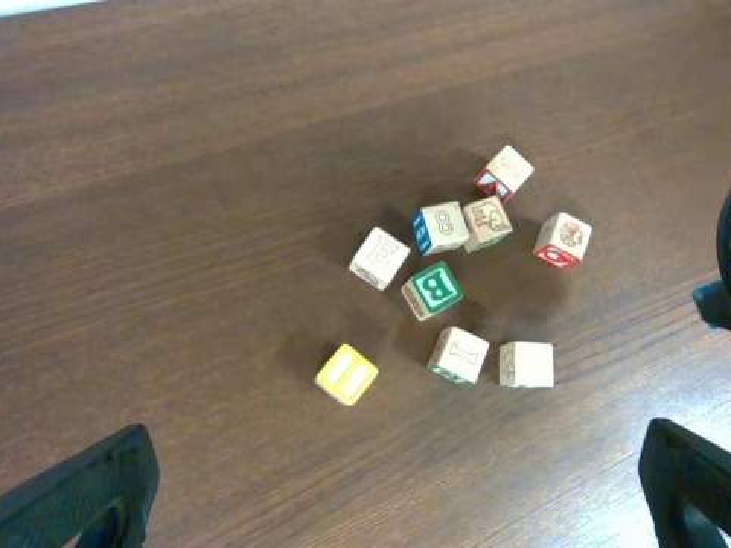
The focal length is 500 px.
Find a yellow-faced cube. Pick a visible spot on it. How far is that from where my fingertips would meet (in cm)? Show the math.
Where the fingertips would meet: pixel (396, 450), depth ≈ 9.5 cm
Yellow-faced cube: pixel (347, 373), depth ≈ 32.2 cm
Forward = object depth - fingertip depth = 32.2 - 9.5 = 22.7 cm
Right of the fingertips ≈ -3.4 cm
Down from the fingertips ≈ 3.0 cm
Straight-line distance = √(forward² + right² + down²) = √(22.7² + (-3.4)² + 3.0²) = 23.1 cm
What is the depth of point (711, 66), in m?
0.516
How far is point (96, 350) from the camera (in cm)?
32.0
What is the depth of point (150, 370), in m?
0.324
